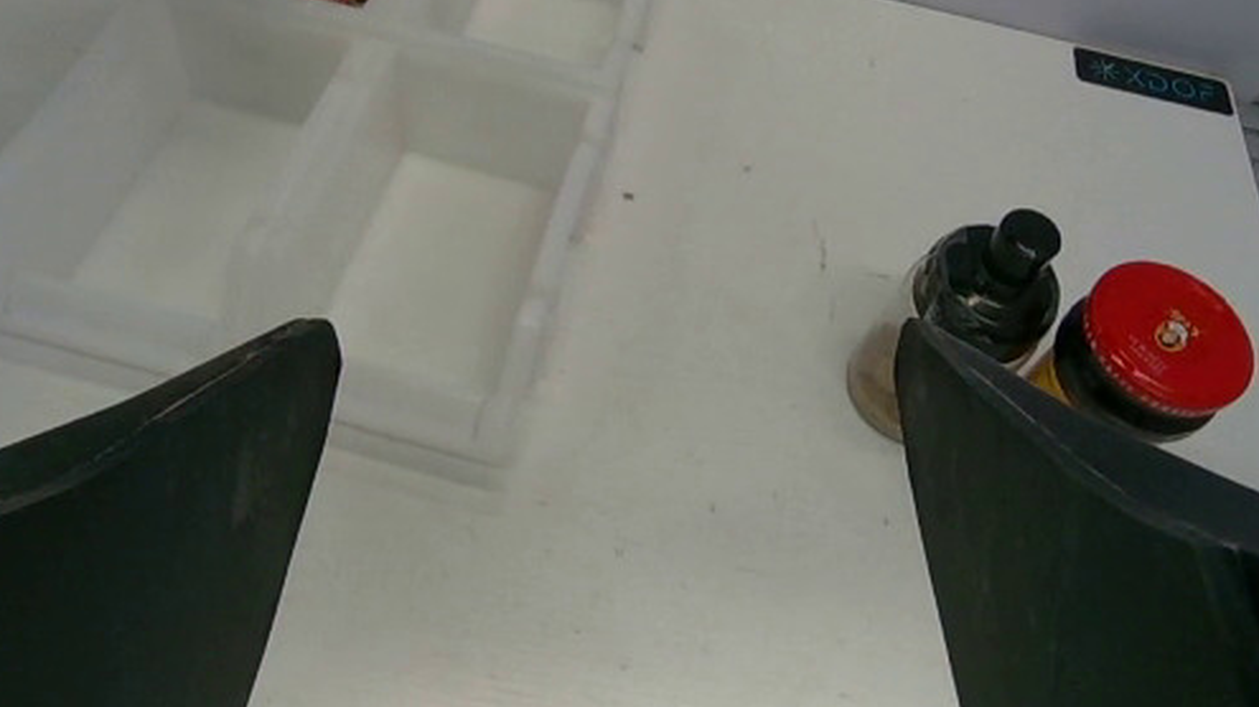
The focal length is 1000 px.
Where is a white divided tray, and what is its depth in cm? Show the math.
Pixel: (186, 225)
Endpoints: (76, 67), (577, 219)
Apparent size = √((577 - 76)² + (219 - 67)²) = 524 px
Actual size ≈ 24.0 cm
Distance = focal length · actual size / apparent size = 1000 · 24.0 / 524 = 45.8 cm
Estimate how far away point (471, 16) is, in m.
0.61
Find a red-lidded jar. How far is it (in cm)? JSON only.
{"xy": [1148, 357], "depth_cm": 37.4}
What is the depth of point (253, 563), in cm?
12.2
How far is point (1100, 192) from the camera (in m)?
0.61
